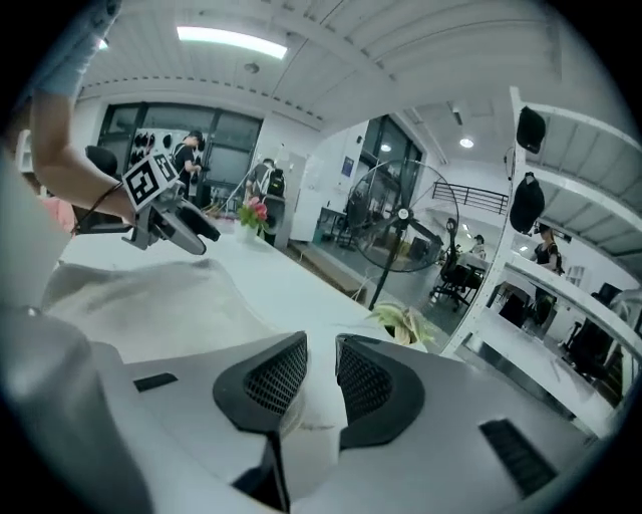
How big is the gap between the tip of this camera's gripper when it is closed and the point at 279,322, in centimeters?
12.5

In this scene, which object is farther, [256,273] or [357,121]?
[357,121]

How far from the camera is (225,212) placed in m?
2.645

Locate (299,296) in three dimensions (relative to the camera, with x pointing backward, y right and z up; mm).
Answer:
(-292, -44, -73)

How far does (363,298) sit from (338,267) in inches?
26.00

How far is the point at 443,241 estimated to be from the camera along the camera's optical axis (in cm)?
84.5

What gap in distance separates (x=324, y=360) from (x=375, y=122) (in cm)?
574.8

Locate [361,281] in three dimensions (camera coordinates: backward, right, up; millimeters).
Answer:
(-1944, 521, -289)

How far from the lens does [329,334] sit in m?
0.215

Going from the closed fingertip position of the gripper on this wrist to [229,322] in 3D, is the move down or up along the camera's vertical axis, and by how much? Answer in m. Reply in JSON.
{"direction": "down", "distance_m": 0.033}

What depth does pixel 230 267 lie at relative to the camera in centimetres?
31.8

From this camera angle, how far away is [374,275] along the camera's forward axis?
82.75 inches

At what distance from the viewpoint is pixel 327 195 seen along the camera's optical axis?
3.407 m

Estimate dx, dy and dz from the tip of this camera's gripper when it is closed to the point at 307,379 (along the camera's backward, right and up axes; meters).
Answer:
(-0.032, -0.009, -0.077)

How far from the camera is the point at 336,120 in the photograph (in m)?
2.346

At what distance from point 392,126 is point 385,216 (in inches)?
215.04

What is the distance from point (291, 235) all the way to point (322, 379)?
2.880 meters

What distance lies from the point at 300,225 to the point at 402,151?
499.7 centimetres

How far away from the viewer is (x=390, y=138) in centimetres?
403.1

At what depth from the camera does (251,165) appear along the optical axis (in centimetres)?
261.2

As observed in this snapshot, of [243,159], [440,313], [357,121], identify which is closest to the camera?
[440,313]

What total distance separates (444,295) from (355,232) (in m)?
2.040

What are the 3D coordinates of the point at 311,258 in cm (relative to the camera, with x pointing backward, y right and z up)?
(-238.8, -16.5, 1.7)

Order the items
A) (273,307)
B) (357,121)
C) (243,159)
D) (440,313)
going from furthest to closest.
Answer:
1. (243,159)
2. (357,121)
3. (440,313)
4. (273,307)

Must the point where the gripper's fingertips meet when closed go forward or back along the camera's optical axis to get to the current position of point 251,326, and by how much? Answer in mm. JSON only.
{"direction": "forward", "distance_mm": 80}

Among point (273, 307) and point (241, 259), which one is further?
point (241, 259)

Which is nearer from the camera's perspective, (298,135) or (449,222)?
(449,222)
